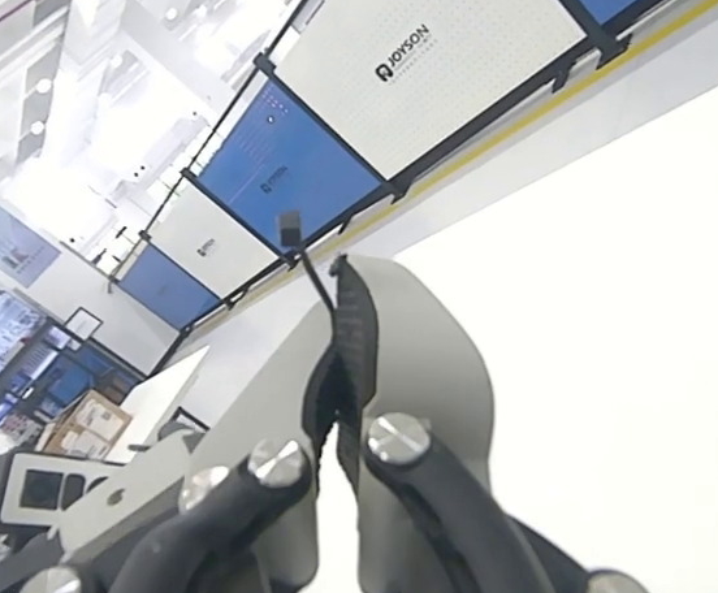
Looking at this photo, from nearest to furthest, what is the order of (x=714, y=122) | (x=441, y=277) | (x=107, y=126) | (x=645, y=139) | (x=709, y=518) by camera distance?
1. (x=709, y=518)
2. (x=714, y=122)
3. (x=645, y=139)
4. (x=441, y=277)
5. (x=107, y=126)

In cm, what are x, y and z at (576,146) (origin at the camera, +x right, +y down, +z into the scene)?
(72.0, -49.1, 192.4)

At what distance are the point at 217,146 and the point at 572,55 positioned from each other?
1.947 metres

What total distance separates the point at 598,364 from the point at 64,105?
8415mm

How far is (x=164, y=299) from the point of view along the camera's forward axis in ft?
15.024

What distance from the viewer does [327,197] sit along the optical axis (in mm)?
3340

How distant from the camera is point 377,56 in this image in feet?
8.524

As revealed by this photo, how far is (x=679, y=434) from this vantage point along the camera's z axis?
0.910 feet

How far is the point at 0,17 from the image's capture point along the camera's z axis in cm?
705.5

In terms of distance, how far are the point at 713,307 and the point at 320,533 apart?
1.027ft

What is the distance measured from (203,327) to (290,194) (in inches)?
62.78

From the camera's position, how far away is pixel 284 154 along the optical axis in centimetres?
321.4

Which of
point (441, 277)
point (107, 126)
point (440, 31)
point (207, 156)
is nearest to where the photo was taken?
point (441, 277)

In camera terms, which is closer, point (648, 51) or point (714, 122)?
point (714, 122)

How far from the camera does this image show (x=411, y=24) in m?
2.438

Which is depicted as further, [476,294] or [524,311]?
[476,294]

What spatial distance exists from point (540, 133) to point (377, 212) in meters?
1.085

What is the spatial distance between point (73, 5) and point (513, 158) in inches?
283.59

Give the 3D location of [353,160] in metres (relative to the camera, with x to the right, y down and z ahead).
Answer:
(-0.006, -0.714, 3.075)

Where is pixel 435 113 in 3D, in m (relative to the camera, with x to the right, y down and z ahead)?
(0.368, -0.840, 2.704)

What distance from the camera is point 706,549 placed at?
9.19 inches

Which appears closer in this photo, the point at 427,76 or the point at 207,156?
the point at 427,76

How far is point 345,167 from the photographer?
3.129 meters
